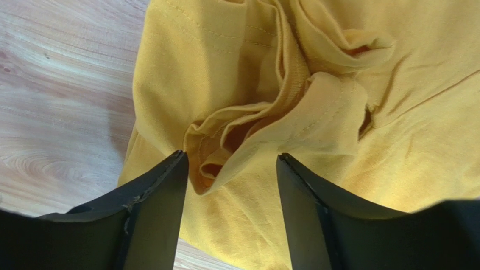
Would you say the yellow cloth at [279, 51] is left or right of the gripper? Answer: right
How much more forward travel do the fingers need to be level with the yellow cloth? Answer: 0.8 inches
